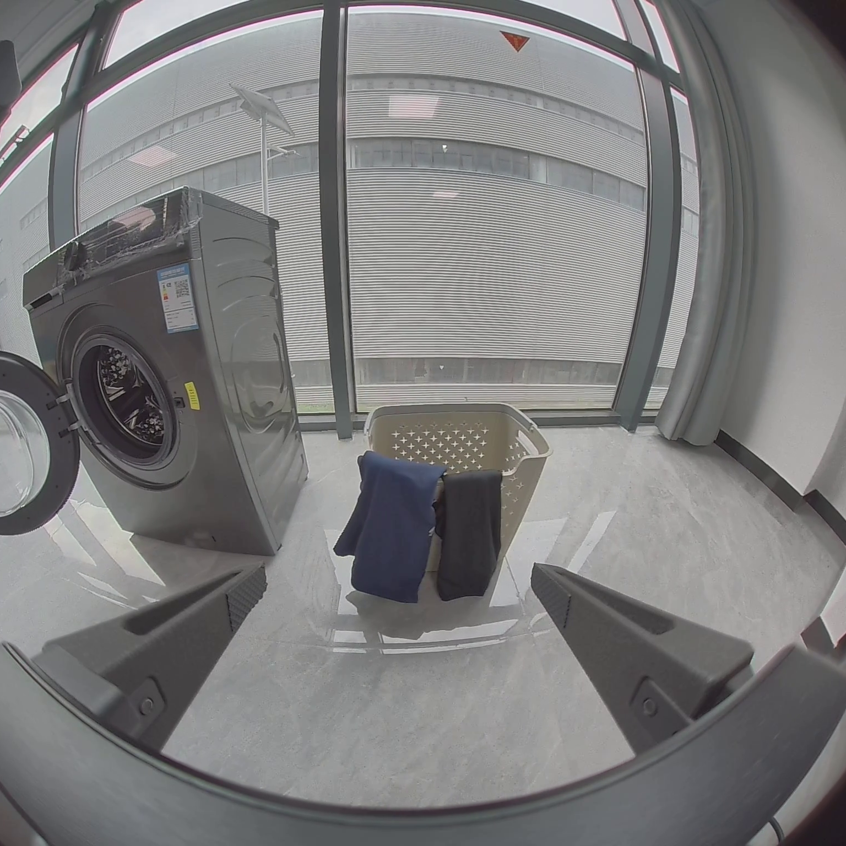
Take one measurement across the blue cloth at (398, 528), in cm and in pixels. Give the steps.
Physical span ≈ 16.1 cm
Edges: (349, 518), (430, 536)
Apparent span = √((430 − 349)² + (536 − 518)²) = 83 px
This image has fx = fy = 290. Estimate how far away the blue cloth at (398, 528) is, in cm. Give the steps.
Distance from the camera = focal length × physical span ÷ apparent span = 290 × 16.1 ÷ 83 = 56.3 cm
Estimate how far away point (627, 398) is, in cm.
126.7
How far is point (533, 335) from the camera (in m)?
1.214
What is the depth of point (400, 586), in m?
0.576
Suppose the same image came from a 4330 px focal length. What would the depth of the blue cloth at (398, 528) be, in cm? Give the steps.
Distance from the camera = focal length × physical span ÷ apparent span = 4330 × 16.1 ÷ 83 = 839.9 cm
